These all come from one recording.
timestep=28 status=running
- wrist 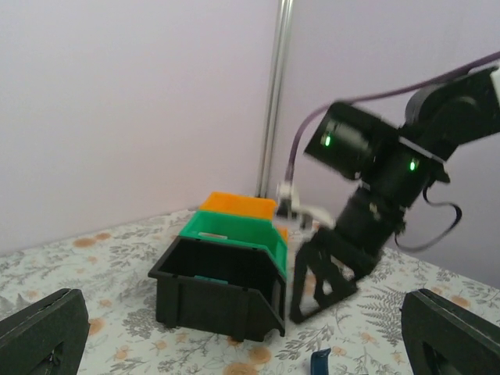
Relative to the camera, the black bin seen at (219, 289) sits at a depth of forty-one centimetres.
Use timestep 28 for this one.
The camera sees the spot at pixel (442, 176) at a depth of thirty-four centimetres.
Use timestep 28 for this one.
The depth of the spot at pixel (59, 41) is fifty-three centimetres.
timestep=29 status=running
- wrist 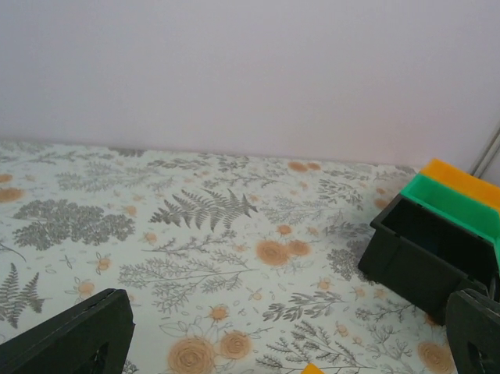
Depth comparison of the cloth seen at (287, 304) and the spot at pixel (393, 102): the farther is the spot at pixel (393, 102).
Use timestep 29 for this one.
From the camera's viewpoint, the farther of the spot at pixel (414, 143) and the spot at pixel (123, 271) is the spot at pixel (414, 143).
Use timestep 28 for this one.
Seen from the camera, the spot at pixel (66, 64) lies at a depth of fifty-five centimetres.
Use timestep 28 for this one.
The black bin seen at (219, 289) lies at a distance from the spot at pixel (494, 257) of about sixty-one centimetres.
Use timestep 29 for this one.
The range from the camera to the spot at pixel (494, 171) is eighty-three centimetres.
